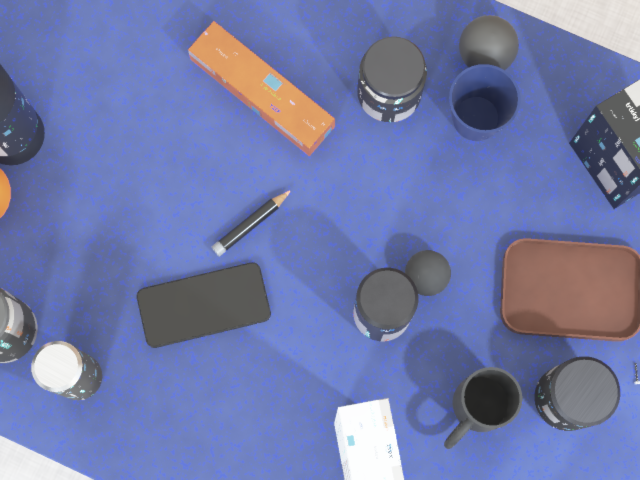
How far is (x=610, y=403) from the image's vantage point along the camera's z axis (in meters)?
1.34

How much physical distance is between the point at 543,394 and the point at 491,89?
1.183 feet

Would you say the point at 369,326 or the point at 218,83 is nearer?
the point at 369,326

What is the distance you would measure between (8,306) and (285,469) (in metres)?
0.36

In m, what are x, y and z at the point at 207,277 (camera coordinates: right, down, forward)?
(-0.129, 0.043, 1.468)

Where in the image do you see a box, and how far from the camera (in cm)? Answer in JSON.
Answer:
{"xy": [261, 88], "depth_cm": 148.2}

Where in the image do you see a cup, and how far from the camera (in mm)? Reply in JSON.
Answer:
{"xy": [483, 101], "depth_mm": 1514}

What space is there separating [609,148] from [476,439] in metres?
0.36

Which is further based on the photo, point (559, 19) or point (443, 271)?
point (559, 19)

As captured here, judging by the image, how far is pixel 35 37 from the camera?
153.2cm

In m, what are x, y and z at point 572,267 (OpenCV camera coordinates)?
(0.292, 0.032, 1.477)

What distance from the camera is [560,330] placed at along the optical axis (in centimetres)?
146.3

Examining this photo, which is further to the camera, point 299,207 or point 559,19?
point 559,19

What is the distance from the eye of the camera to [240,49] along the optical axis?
149.1 centimetres

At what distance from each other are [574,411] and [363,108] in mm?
433

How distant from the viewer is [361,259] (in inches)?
58.31

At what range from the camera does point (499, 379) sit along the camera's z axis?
1.42 metres

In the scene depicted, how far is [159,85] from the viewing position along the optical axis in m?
1.52

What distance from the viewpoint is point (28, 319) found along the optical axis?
141.5cm
